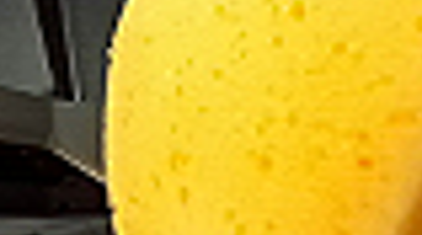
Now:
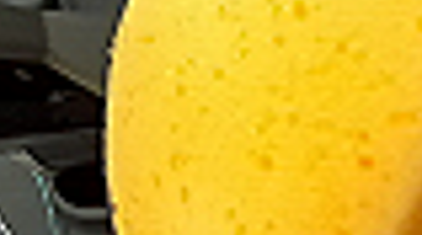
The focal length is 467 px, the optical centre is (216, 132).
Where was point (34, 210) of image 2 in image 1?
out of view
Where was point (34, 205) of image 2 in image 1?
out of view
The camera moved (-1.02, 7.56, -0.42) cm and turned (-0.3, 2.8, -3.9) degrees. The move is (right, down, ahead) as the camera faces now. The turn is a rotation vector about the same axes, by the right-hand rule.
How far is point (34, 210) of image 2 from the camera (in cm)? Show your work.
In image 1: out of view, so can't triangulate
Estimated depth ≈ 51.7 cm
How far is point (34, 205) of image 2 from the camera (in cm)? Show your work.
In image 1: out of view, so can't triangulate
Estimated depth ≈ 51.6 cm
